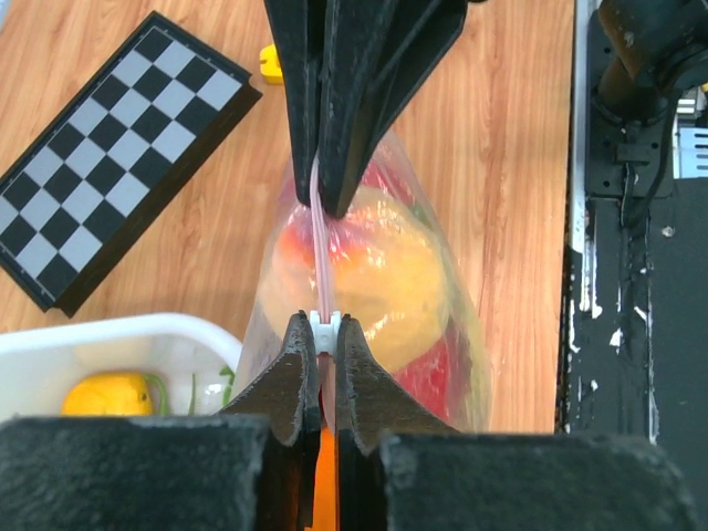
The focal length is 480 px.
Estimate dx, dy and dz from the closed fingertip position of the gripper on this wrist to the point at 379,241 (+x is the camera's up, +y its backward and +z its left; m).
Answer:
(0.027, -0.010, -0.016)

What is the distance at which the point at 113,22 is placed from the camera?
0.583m

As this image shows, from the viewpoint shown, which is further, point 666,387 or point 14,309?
point 14,309

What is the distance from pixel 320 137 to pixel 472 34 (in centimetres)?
44.3

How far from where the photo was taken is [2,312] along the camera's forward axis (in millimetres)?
500

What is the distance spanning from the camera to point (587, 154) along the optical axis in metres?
0.451

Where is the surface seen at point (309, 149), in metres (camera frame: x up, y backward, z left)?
(0.033, -0.138, 0.013)

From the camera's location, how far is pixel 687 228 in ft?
1.388

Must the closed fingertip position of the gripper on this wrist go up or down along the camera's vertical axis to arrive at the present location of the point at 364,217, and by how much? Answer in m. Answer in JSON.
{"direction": "up", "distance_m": 0.035}

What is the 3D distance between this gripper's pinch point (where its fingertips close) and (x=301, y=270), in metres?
0.022

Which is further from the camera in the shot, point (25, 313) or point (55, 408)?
point (25, 313)

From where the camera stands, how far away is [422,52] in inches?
6.08

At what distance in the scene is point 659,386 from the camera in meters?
0.395

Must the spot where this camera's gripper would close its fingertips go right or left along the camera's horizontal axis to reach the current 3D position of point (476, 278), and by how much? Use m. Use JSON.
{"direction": "right", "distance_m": 0.119}

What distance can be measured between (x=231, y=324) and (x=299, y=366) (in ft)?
1.246

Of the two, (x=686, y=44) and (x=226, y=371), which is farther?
(x=226, y=371)

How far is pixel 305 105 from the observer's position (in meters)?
0.131

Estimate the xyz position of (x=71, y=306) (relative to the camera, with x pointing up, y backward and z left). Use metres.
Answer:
(-0.043, -0.475, 0.291)

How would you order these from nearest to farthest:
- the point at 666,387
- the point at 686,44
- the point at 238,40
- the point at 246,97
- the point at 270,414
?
the point at 270,414, the point at 686,44, the point at 666,387, the point at 246,97, the point at 238,40

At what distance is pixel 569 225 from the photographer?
0.447 m

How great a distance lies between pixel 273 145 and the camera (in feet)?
1.658

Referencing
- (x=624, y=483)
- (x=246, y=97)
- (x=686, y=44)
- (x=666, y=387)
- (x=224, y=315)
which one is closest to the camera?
(x=624, y=483)

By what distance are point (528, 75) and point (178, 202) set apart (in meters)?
0.383

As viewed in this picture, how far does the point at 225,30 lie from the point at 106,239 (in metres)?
0.283

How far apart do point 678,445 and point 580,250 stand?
0.172 meters

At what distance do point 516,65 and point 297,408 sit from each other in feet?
1.643

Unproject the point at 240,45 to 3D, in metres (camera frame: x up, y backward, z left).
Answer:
(0.253, -0.545, 0.131)
